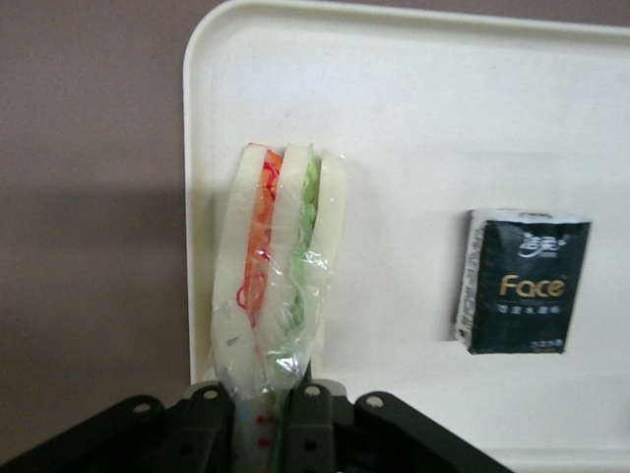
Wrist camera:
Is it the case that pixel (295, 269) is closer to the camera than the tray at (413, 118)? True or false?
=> true
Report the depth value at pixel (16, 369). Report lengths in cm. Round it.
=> 22 cm
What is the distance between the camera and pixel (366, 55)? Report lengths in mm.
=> 187 mm
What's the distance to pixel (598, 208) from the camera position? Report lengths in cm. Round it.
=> 21 cm
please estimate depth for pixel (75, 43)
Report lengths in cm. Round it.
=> 18 cm
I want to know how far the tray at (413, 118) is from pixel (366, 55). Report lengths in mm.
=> 39 mm
